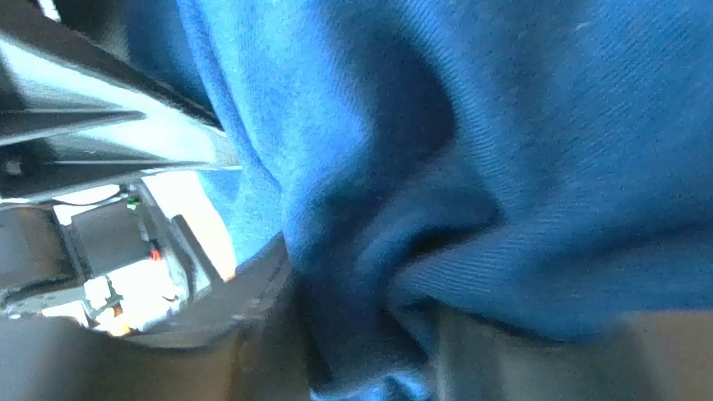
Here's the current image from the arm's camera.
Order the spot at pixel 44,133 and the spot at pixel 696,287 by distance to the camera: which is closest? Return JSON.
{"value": "spot at pixel 696,287"}
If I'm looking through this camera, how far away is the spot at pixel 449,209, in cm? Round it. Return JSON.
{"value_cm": 9}
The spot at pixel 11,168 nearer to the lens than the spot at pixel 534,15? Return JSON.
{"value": false}
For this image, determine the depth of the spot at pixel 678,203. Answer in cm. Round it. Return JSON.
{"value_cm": 8}
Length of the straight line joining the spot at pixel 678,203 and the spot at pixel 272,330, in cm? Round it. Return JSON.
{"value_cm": 6}
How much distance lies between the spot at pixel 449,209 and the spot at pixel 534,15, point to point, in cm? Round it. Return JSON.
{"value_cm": 3}
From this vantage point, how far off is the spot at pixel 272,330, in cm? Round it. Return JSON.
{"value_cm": 8}
